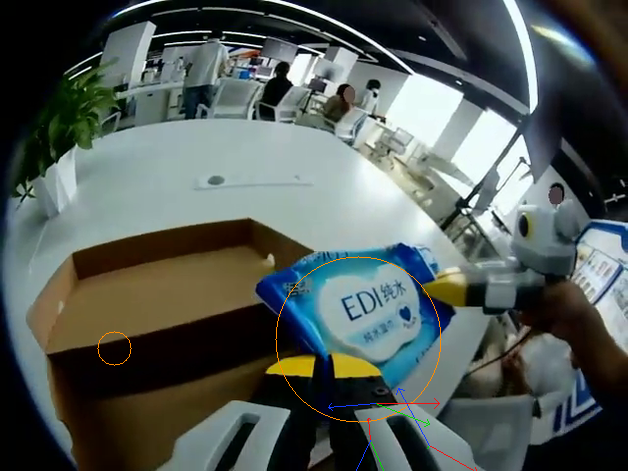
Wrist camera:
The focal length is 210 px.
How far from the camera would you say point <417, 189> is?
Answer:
134.0in
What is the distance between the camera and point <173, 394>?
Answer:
5.4in
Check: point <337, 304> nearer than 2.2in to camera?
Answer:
no
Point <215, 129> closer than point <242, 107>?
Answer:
yes
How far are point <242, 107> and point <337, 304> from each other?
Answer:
88.5in
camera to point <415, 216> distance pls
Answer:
25.9in
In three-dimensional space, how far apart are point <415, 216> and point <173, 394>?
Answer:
29.9in
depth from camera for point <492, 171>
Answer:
24.1in
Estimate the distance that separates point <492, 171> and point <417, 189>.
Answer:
121.5in
